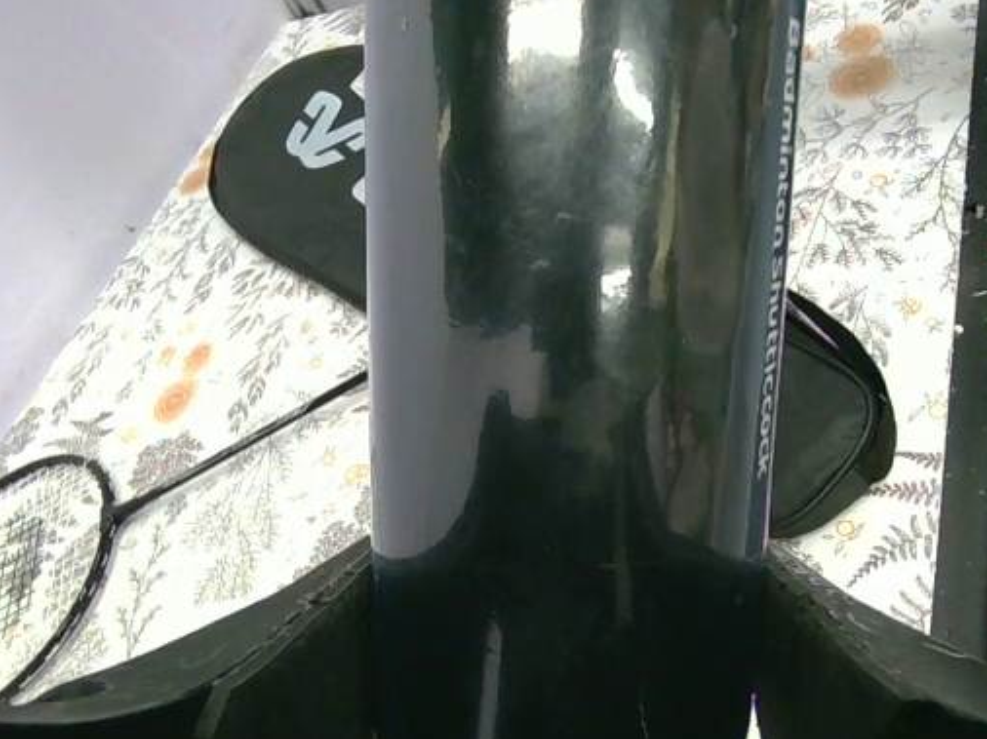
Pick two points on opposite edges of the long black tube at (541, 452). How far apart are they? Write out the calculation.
Physical size: about 5.8 cm
Edge pixels: (373, 452), (769, 452)
Apparent size = 769 - 373 = 396 px
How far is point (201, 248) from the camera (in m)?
0.664
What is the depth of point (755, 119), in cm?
9.6
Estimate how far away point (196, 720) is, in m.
0.073
